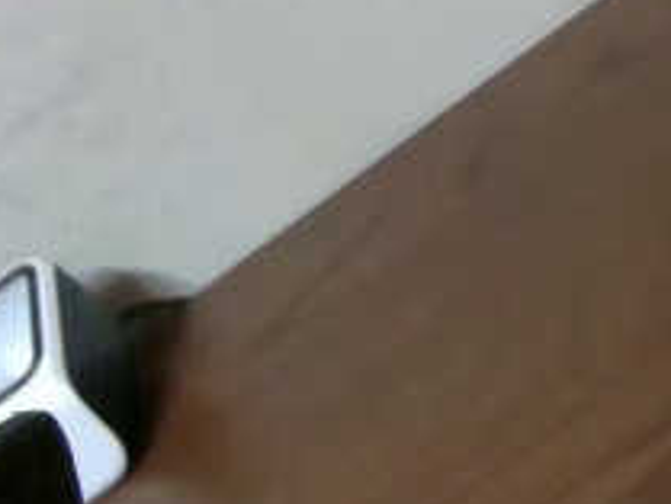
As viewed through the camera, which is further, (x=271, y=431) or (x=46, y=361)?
(x=46, y=361)

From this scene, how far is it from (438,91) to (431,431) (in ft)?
0.85

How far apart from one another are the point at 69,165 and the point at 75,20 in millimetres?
85

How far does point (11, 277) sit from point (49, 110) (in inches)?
3.59

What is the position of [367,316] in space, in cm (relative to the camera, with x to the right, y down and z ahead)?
(1.8, 3.0, 51.4)

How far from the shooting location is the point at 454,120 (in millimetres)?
605

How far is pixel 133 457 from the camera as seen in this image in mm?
563

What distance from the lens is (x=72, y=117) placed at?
2.031 ft

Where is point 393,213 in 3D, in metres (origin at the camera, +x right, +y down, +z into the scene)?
(0.033, -0.021, 0.574)

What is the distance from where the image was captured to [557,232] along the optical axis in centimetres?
44.9

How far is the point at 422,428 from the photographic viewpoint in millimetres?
422

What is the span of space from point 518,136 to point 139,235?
0.24 m

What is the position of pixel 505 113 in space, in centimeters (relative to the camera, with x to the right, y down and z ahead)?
(9.3, -7.5, 56.6)

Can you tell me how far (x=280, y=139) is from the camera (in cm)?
62.8

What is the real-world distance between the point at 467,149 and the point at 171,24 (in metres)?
0.17

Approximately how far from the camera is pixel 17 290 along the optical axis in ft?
1.97

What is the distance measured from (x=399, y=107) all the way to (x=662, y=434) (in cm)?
33.2

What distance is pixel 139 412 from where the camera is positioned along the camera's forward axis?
60.1 centimetres

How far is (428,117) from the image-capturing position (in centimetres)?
62.4
